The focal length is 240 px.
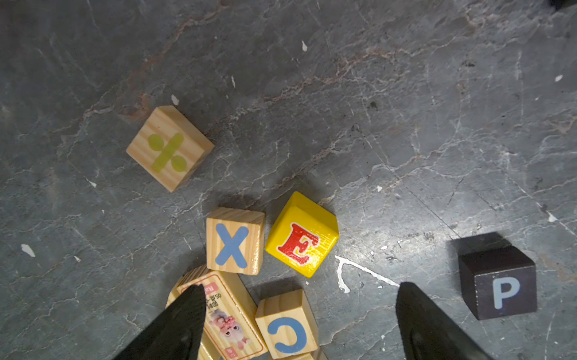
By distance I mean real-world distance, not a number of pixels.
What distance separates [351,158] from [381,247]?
5.3 cm

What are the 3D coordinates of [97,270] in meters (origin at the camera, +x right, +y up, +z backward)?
(-0.124, -0.054, -0.171)

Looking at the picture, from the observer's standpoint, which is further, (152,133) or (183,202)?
(183,202)

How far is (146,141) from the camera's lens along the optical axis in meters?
0.124

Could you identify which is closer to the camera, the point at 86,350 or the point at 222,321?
the point at 222,321

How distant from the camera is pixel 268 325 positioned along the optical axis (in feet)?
0.493

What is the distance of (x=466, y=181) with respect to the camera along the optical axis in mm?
125

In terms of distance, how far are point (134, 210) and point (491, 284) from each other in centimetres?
20.2

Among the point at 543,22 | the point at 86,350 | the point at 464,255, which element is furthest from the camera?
the point at 86,350

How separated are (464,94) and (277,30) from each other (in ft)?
0.311

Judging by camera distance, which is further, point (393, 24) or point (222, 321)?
point (222, 321)

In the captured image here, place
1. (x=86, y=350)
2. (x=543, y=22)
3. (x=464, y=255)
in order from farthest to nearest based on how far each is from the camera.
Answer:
(x=86, y=350), (x=464, y=255), (x=543, y=22)

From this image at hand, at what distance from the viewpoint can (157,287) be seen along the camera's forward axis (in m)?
0.170

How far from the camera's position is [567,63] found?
0.337 ft

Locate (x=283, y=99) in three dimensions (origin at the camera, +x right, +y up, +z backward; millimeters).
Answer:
(-2, 39, -124)

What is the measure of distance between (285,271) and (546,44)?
0.560ft

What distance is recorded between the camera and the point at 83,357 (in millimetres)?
197

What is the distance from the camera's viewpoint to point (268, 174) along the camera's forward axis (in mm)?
137

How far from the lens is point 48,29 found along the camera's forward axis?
12.8 centimetres

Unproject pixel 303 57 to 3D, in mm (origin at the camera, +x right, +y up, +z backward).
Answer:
(8, 57, -116)

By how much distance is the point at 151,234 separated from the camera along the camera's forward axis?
15.8 centimetres

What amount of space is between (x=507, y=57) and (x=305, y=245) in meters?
0.127

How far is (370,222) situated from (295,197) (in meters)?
0.046
